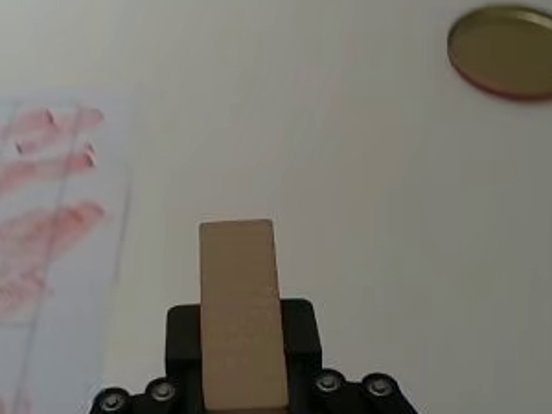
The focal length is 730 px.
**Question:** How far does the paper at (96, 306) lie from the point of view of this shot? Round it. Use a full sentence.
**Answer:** The depth at the paper at (96, 306) is 11 inches.

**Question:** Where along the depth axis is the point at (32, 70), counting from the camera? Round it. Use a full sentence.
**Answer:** The camera sees the point at (32, 70) at a depth of 14 inches.

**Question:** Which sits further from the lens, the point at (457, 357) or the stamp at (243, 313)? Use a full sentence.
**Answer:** Comparing the point at (457, 357) and the stamp at (243, 313), the more distant object is the point at (457, 357).

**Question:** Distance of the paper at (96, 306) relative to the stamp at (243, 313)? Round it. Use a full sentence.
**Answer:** Measured point to point, the stamp at (243, 313) and the paper at (96, 306) are 5 inches apart.

